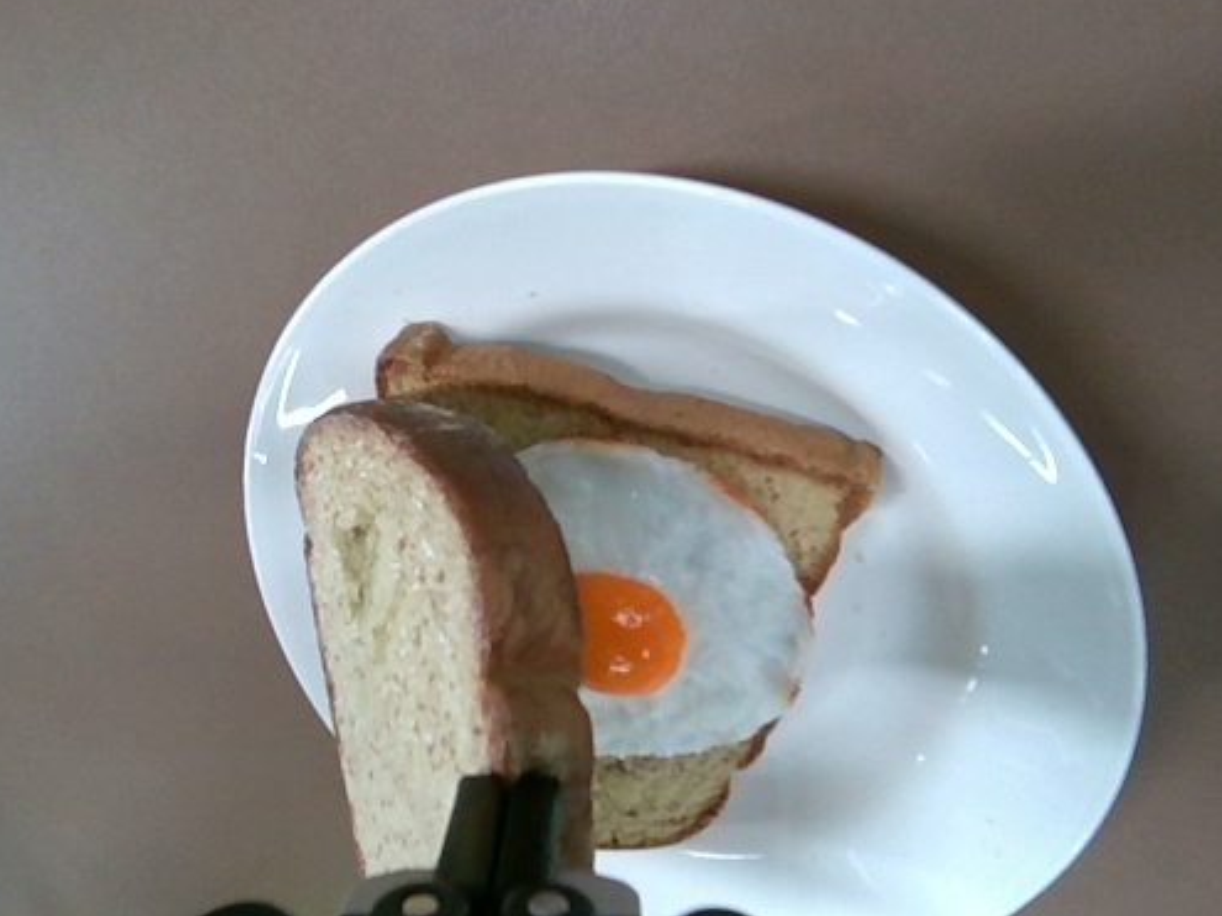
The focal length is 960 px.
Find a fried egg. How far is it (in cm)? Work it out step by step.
Pixel: (645, 611)
Edge pixels: (643, 448), (719, 744)
Size in the image = √((719 - 643)² + (744 - 448)²) = 306 px
True size ≈ 6.6 cm
Distance from the camera = focal length × true size / size in the image = 960 × 6.6 / 306 = 20.7 cm
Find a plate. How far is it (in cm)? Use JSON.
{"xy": [993, 709], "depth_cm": 21.3}
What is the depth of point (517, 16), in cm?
21.2
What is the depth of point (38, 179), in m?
0.288
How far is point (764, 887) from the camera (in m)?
0.256
